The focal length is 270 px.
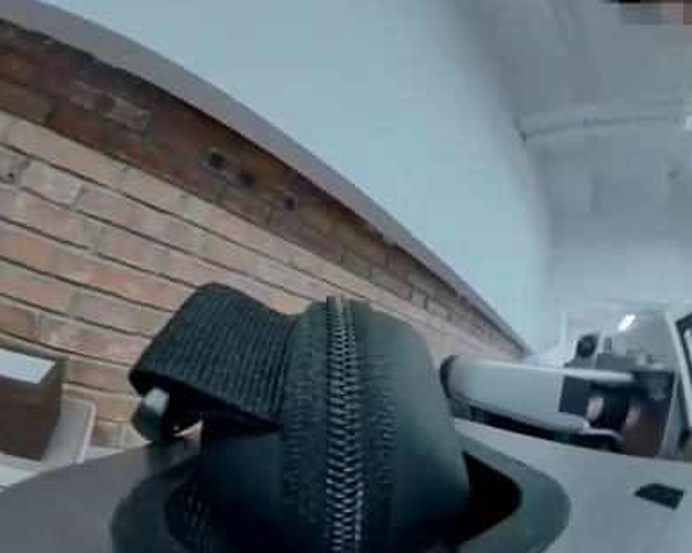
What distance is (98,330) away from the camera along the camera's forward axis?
36.6 cm

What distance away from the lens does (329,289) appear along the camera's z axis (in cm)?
72.1

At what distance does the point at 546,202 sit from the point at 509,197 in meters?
1.379

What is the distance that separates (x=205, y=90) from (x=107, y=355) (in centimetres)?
49.5

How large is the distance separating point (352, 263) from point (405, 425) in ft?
2.340

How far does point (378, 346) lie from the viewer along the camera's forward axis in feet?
0.263

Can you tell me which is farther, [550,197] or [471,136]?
[550,197]

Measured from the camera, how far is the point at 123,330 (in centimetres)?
39.7

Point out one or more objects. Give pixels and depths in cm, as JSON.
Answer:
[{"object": "zip", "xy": [334, 441], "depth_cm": 5.9}]

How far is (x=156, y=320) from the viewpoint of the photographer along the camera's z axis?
17.19 inches

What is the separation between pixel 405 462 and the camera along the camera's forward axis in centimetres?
6.0

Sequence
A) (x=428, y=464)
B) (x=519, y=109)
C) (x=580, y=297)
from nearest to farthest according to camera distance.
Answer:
1. (x=428, y=464)
2. (x=519, y=109)
3. (x=580, y=297)

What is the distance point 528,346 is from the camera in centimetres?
205.7

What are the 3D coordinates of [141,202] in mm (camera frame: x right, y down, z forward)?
(-370, -140, 413)

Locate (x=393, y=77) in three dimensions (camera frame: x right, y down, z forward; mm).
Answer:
(134, -556, 658)

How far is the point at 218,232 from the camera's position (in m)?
0.517

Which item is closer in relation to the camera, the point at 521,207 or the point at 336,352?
the point at 336,352

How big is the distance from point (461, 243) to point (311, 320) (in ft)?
3.230
